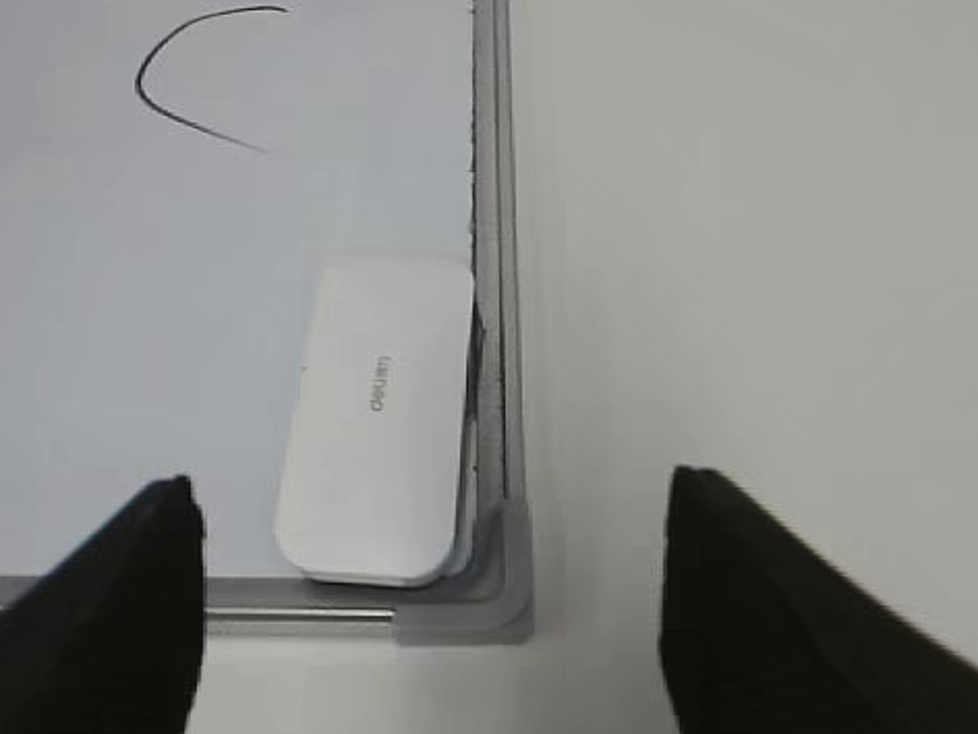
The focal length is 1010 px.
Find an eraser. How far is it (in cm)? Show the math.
Pixel: (376, 426)
Opposite edges: (293, 411), (464, 427)
Size in the image = sqrt((464 - 293)^2 + (427 - 411)^2) = 172 px
True size: about 5.9 cm
Depth = focal length * true size / size in the image = 1010 * 5.9 / 172 = 34.6 cm
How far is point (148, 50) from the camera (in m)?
0.516
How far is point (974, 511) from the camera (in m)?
0.362
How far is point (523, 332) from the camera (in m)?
0.411
